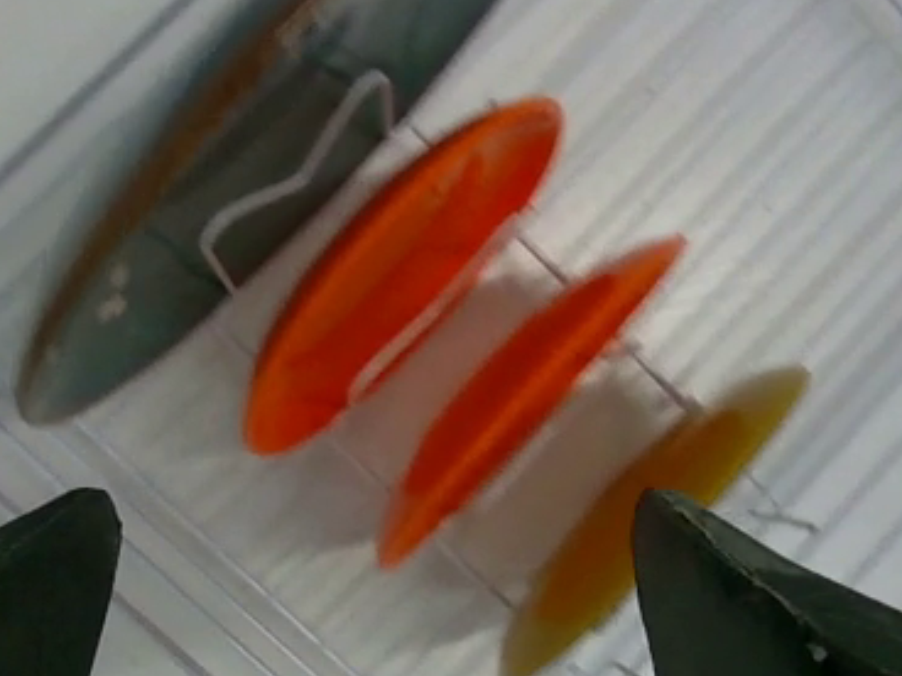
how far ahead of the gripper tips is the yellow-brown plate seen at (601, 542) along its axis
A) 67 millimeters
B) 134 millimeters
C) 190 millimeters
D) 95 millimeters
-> A
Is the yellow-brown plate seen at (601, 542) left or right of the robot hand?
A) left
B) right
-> B
